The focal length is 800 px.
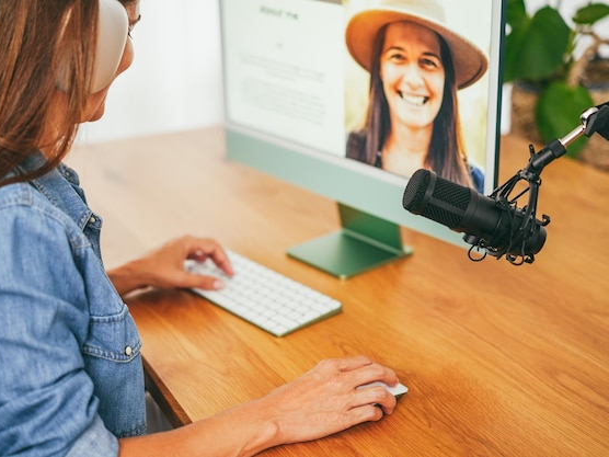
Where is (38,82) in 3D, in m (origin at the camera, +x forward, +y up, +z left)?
(0.75, 0.14, 0.25)

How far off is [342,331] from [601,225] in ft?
1.91

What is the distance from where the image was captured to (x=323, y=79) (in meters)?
1.21

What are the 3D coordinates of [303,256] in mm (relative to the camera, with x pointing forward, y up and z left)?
(1302, -46, 1)

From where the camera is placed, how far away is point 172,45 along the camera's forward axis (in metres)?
2.25

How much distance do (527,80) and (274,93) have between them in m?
0.72

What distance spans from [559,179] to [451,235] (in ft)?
1.98

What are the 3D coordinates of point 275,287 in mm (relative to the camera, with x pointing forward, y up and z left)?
(1200, -89, 44)

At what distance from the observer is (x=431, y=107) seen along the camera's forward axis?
108 centimetres

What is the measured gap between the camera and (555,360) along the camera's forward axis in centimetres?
102

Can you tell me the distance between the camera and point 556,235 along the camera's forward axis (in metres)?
1.37

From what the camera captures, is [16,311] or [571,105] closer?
[16,311]

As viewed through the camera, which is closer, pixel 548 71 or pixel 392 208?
pixel 392 208

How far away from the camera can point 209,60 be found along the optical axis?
2329 millimetres

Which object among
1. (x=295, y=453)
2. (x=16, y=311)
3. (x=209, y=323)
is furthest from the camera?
(x=209, y=323)

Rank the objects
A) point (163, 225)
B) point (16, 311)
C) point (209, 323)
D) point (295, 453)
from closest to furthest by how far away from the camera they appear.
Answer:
point (16, 311) → point (295, 453) → point (209, 323) → point (163, 225)

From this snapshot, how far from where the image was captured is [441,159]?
1.08 m

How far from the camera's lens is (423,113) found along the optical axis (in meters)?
1.08

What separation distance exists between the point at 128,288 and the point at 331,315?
1.04 ft

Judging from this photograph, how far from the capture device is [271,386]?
3.19 ft

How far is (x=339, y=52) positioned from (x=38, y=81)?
54 cm

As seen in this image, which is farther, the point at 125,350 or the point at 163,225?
the point at 163,225

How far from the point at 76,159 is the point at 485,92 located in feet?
3.33
